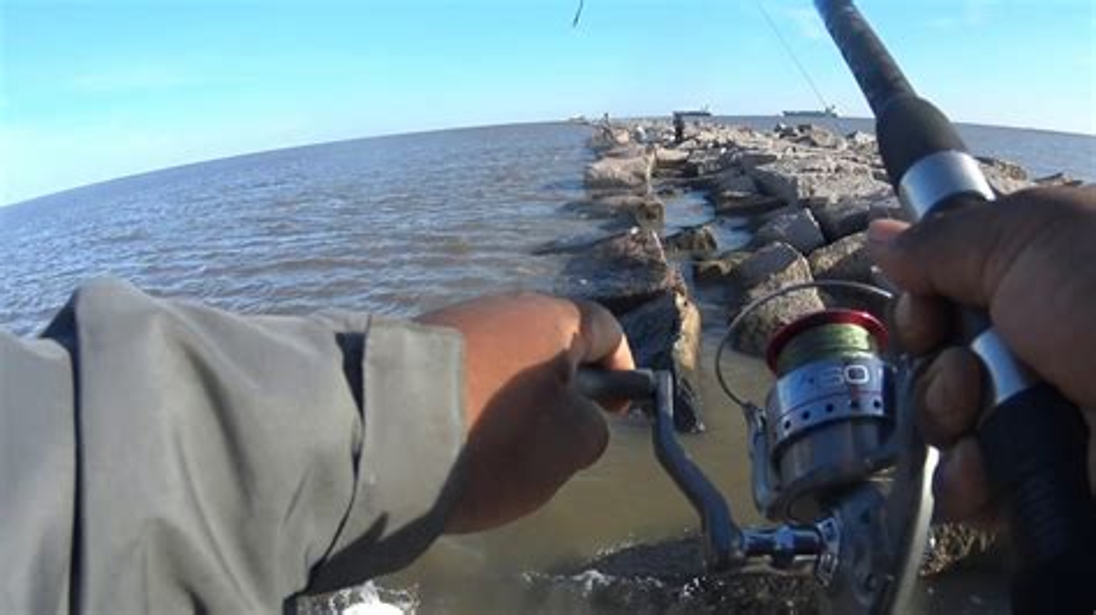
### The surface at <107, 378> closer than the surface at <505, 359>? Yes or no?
yes

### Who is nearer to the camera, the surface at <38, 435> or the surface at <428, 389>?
surface at <38, 435>

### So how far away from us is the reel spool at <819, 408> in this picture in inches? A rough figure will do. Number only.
16

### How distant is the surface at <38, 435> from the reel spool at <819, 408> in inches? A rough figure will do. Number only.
9

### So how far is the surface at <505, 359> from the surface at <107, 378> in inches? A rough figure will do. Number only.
5

